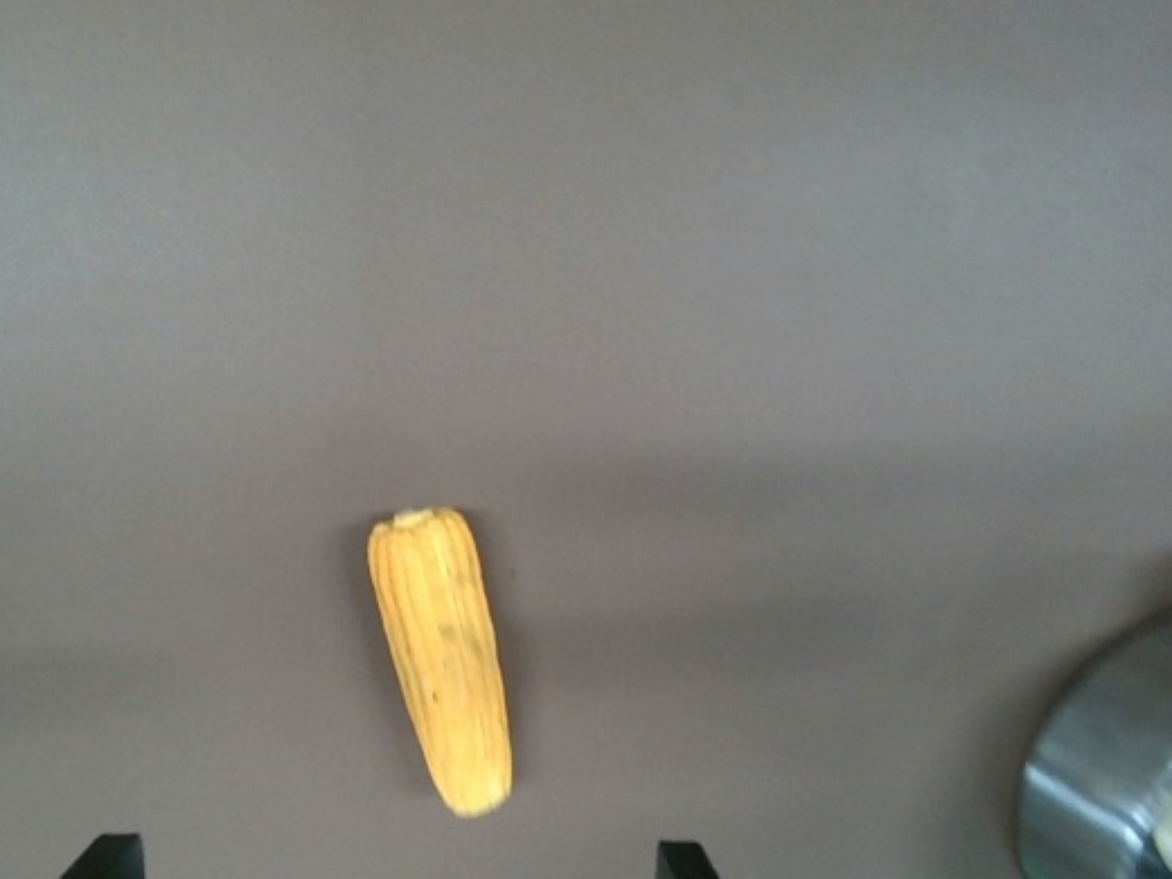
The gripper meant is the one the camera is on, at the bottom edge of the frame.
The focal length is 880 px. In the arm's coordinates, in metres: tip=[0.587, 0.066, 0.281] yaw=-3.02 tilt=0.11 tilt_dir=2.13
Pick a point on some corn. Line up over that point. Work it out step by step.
Corn: pixel (422, 553)
Where the gripper would land: (412, 565)
Error right in the picture ≈ 0.005 m
Error up in the picture ≈ 0.005 m
Picture right, in the arm's axes = (cos(yaw), sin(yaw)) = (cos(-3.02), sin(-3.02)) = (-0.993, -0.121)
Picture up, in the arm's axes = (-sin(yaw), cos(yaw)) = (0.121, -0.993)
Move = error right × picture right + error up × picture up = 0.005 × (-0.993, -0.121) + 0.005 × (0.121, -0.993) = (-0.004, -0.006) m
Goal = tip + move = (0.587, 0.066) + (-0.004, -0.006) = (0.583, 0.060) m
Length of the move = √((-0.004)² + (-0.006)²) = 0.007 m
Lined up already (within 0.02 m)? 0.007 < 0.02, so yes
